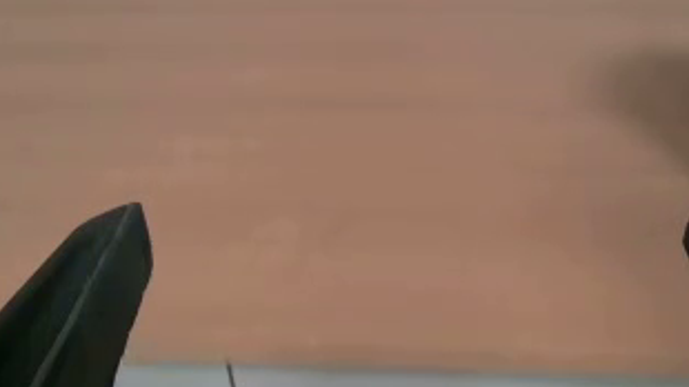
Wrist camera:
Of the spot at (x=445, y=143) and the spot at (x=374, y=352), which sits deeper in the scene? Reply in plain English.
It would be the spot at (x=445, y=143).
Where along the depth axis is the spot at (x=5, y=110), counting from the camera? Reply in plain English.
I'd say 59.5 cm.
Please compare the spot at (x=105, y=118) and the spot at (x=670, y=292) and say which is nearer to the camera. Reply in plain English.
The spot at (x=670, y=292) is the nearer one.
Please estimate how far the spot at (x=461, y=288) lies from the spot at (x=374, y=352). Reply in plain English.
Estimated: 6.7 cm.
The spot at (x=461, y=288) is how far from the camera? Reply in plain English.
Depth: 39.9 cm.
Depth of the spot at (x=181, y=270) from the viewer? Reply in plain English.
41.9 cm, roughly.
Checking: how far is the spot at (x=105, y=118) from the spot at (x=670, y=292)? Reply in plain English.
Just about 42.5 cm.
